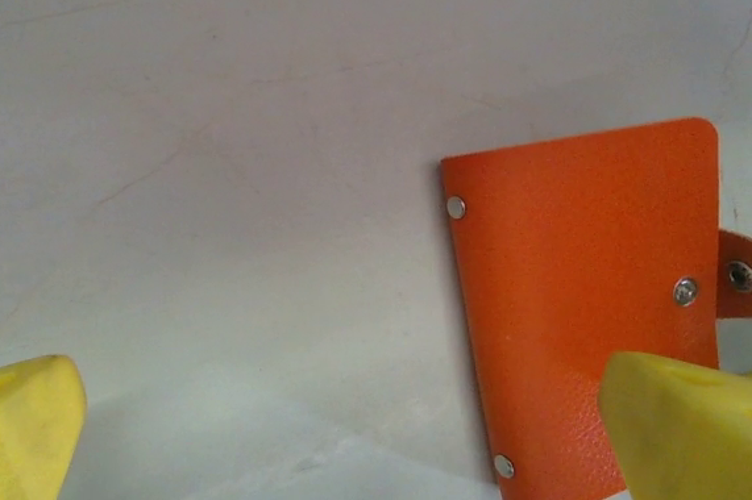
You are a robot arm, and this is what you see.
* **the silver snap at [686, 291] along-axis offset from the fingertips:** 0.054 meters
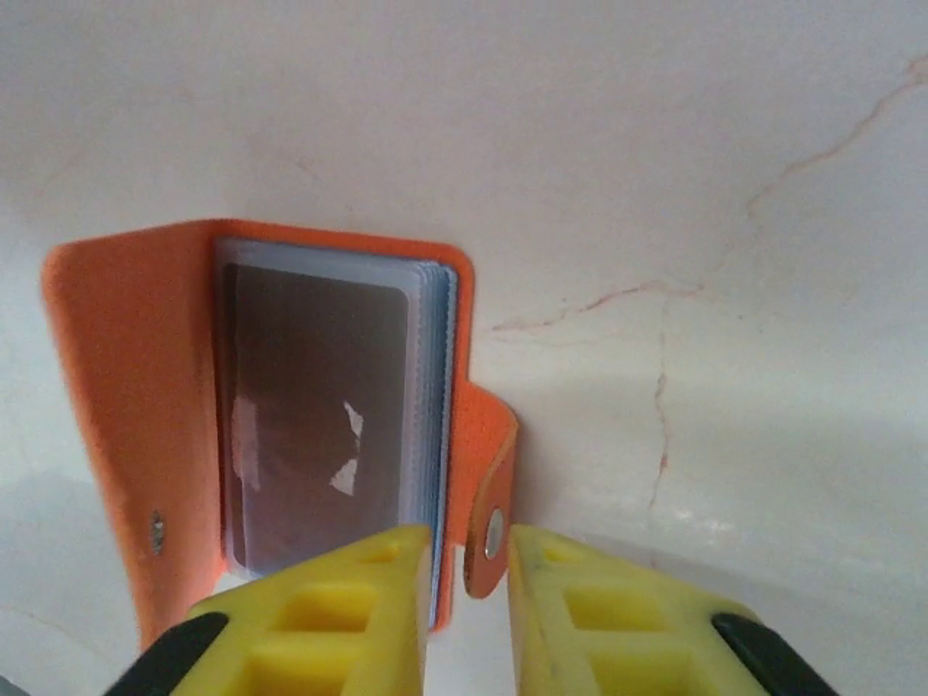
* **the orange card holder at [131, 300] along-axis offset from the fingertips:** 0.033 meters
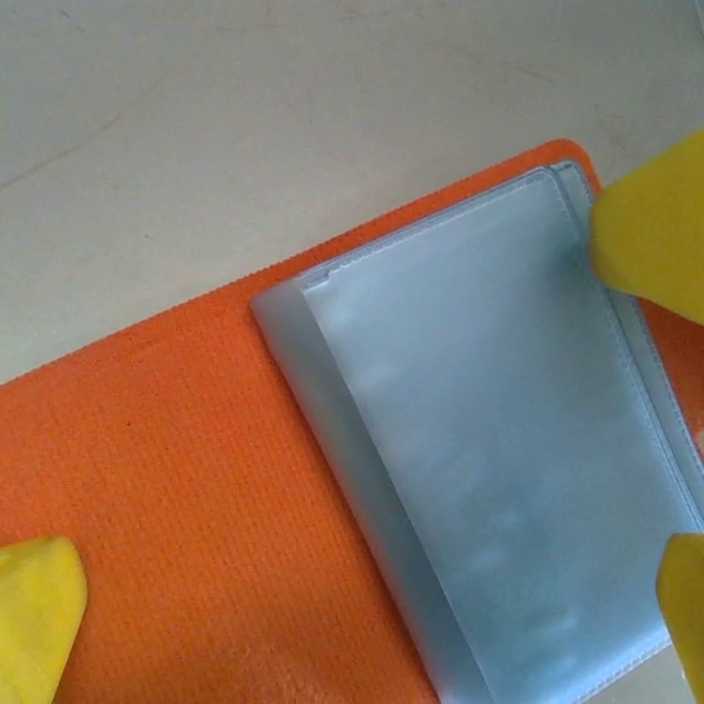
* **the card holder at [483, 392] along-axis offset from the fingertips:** 0.025 meters
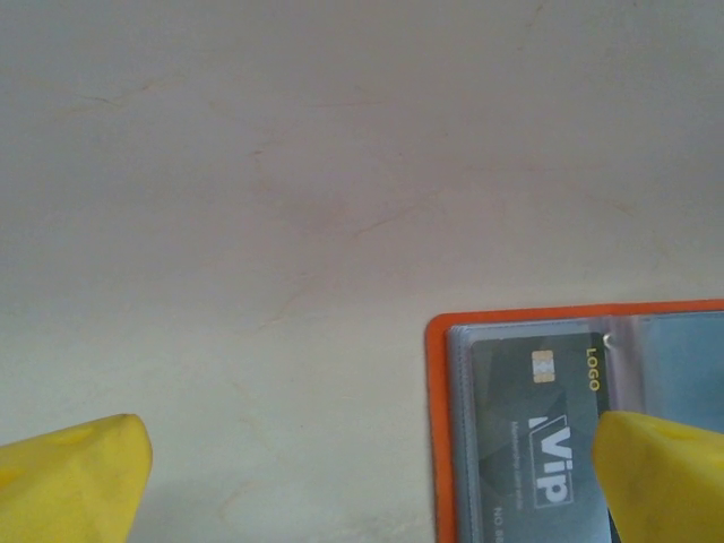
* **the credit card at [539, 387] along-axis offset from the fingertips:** 0.055 meters
